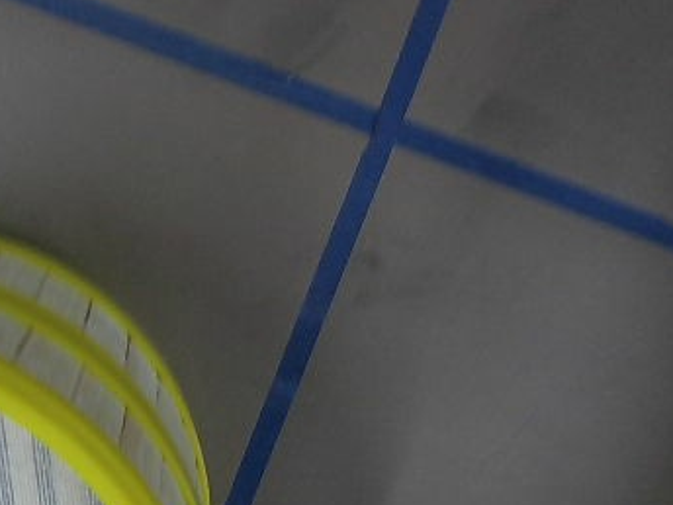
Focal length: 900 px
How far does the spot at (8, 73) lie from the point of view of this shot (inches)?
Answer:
About 12.0 in from the camera.
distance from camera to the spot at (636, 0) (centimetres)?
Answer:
The camera is 33.7 cm from the spot at (636, 0).
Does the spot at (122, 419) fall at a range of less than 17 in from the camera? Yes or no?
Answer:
yes
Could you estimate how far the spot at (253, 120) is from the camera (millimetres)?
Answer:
Around 322 mm.
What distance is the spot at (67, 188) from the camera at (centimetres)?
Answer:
Somewhere near 31.6 cm.
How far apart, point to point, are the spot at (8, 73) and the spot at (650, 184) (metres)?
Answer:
Approximately 0.239 m.
